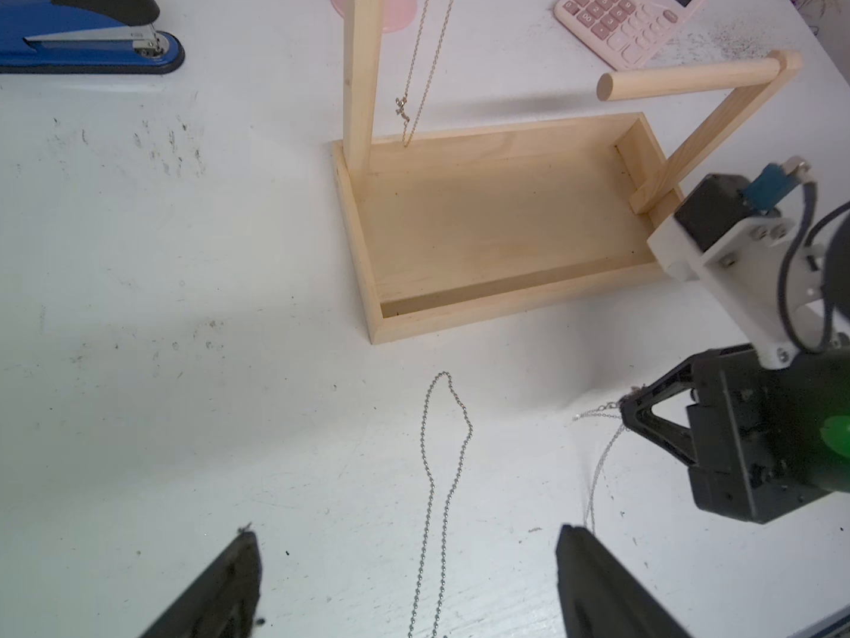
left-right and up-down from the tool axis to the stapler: 25.9 cm left and 13.9 cm up.
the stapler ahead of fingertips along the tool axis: 30.5 cm.
